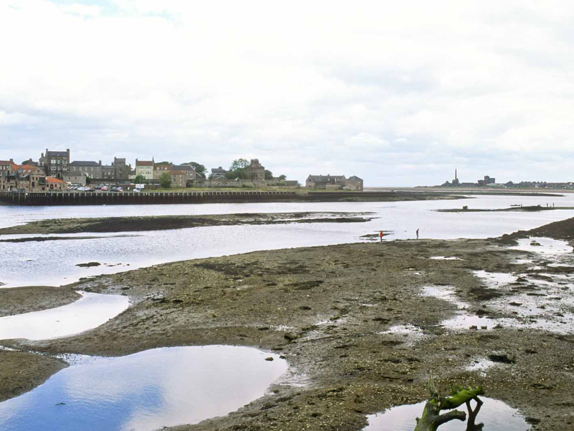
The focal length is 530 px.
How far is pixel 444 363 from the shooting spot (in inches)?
492

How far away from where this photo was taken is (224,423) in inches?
377

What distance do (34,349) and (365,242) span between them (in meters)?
28.5

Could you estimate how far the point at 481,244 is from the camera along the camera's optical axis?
38.6m

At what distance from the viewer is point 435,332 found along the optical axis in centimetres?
1533

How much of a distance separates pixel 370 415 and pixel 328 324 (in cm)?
669

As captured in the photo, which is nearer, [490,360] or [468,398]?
[468,398]

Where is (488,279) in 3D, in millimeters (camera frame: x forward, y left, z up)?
(24542, -9086, -2886)

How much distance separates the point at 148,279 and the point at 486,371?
17.0 meters

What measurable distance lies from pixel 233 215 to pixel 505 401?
67.3 metres

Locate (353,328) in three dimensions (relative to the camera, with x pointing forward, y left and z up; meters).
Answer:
(16.02, -1.96, -3.38)

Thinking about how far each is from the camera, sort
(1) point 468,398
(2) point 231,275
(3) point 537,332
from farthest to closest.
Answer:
(2) point 231,275 > (3) point 537,332 > (1) point 468,398

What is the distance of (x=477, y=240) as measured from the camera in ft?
137

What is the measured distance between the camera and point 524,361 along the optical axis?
1262cm

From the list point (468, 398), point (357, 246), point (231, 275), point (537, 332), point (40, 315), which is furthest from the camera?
point (357, 246)

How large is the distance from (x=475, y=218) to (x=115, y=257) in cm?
5690

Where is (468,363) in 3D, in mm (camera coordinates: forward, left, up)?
(12492, -4171, -3401)

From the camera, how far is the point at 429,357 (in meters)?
13.0

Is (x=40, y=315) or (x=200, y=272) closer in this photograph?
(x=40, y=315)

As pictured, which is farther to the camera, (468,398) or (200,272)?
(200,272)

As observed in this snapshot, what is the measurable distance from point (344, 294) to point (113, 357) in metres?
9.92

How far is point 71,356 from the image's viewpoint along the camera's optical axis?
1396 centimetres

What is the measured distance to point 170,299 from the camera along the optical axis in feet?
67.9
